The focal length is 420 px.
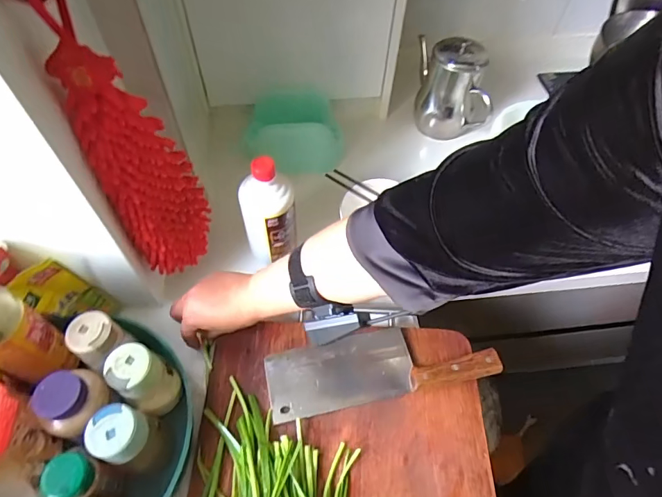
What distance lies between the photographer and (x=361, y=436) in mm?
514

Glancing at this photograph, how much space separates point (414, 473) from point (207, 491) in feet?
0.778

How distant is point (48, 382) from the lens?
1.373 ft

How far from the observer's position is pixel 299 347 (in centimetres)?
56.7

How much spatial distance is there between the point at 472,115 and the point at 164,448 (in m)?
0.739

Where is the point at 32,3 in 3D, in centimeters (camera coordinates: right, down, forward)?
(-23.1, -19.0, 32.5)

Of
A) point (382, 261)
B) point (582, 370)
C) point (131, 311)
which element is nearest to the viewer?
point (382, 261)

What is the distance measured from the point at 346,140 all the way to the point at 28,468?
74.5 centimetres

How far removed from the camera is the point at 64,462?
1.325 feet

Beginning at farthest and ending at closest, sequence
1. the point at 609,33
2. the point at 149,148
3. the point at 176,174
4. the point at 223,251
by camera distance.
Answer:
the point at 609,33, the point at 223,251, the point at 176,174, the point at 149,148

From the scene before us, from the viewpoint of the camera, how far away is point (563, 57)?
3.245 ft

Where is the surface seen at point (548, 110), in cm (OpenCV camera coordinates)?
(12.8, -8.2, 25.0)

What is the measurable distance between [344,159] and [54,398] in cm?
61.3

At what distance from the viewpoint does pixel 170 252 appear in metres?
0.566

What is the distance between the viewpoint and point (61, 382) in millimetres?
423

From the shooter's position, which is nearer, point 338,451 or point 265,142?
point 338,451

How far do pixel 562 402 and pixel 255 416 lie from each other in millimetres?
1117

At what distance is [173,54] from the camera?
0.735 m

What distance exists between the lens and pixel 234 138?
0.877 meters

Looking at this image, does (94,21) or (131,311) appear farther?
(131,311)

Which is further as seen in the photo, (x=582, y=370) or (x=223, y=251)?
(x=582, y=370)

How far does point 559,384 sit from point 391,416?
98.8 centimetres

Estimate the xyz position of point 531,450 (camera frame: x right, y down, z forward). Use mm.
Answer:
(572, 576, 1214)
